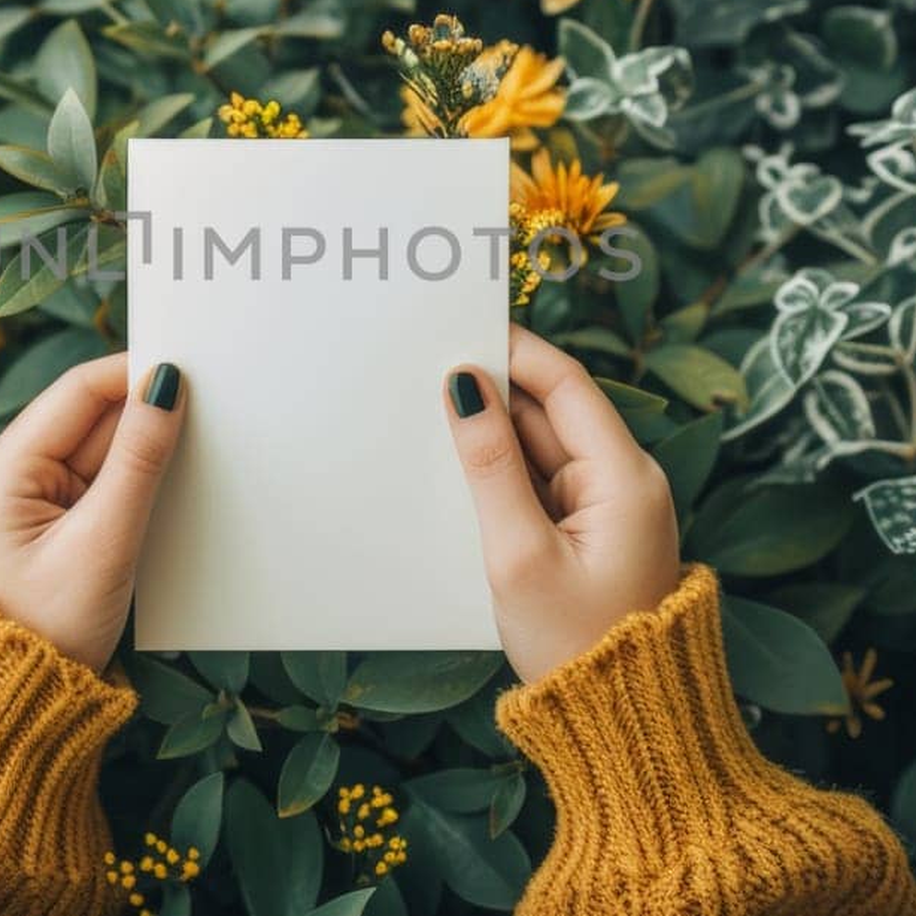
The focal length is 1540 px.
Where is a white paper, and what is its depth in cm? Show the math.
Pixel: (315, 385)
Opposite edges: (311, 648), (320, 142)
Size in the image = √((320 − 311)² + (648 − 142)²) = 506 px
Real size ≈ 16.3 cm
Depth = focal length × real size / size in the image = 1540 × 16.3 / 506 = 49.6 cm
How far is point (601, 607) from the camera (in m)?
0.48
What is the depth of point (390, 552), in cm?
50.5
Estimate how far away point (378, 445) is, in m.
0.50
